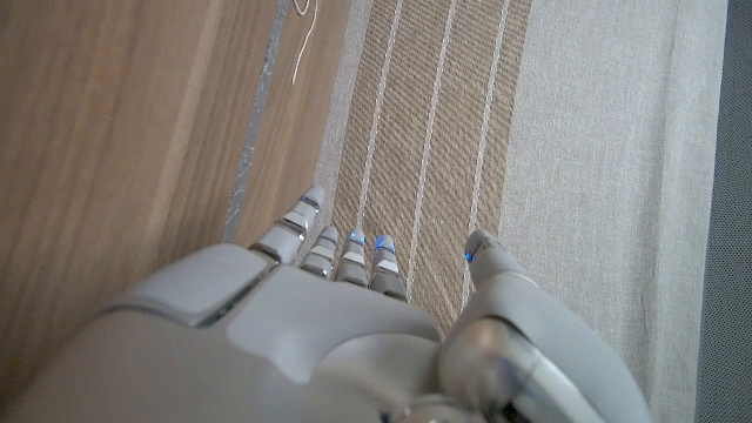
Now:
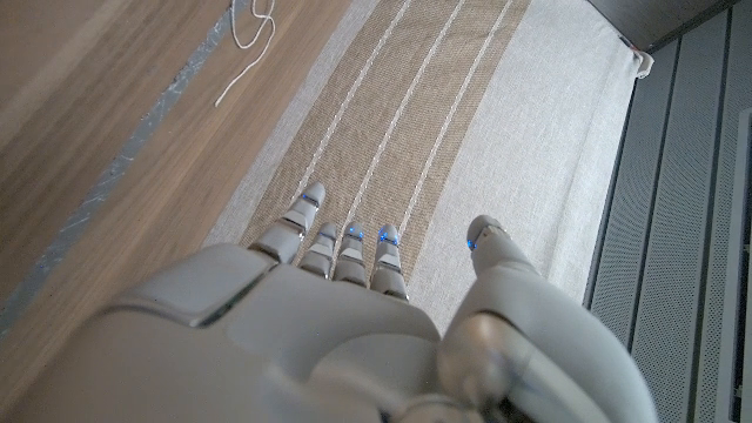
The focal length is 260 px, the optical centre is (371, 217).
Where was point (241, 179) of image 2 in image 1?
[317, 160]
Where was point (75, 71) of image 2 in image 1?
[211, 61]
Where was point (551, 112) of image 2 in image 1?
out of view
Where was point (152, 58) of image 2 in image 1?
[249, 38]
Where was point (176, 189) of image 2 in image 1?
[280, 176]
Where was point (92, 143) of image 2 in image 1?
[229, 135]
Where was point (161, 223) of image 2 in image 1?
[276, 210]
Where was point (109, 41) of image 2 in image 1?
[224, 26]
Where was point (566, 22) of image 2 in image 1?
out of view
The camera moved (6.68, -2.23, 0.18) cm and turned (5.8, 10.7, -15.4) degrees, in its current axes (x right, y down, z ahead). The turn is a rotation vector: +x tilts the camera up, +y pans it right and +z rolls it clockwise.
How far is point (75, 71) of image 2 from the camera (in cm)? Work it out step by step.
Match in image 1: (211, 61)
Lens distortion: small, but non-square pixels can throw off triangulation
Depth by eye ≈ 14.9 cm
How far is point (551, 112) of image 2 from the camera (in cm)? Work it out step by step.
Match in image 1: out of view, so can't triangulate
Depth by eye ≈ 68.0 cm
